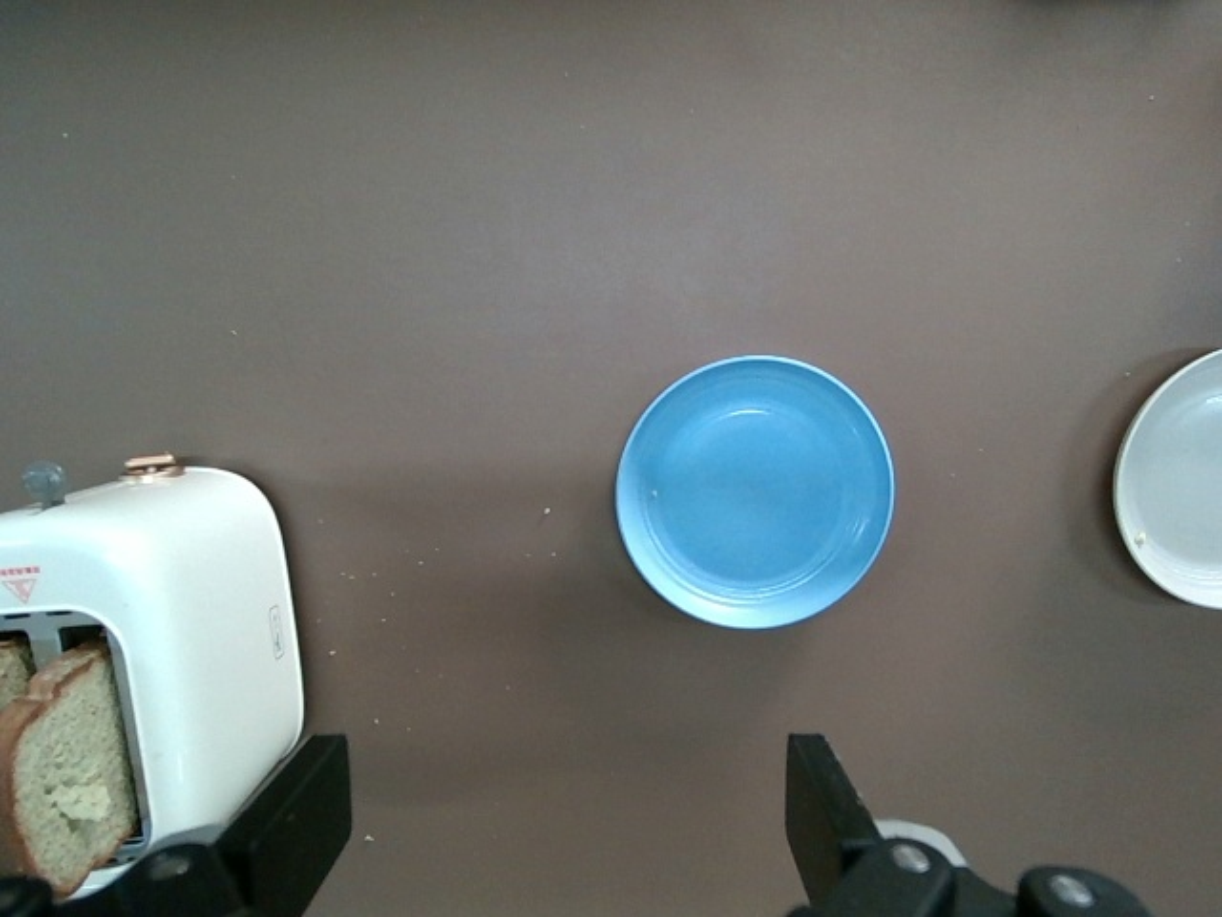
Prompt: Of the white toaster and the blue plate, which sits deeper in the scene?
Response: the blue plate

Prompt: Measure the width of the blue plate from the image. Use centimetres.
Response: 19.8 centimetres

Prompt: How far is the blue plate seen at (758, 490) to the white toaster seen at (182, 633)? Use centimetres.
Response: 37.8 centimetres

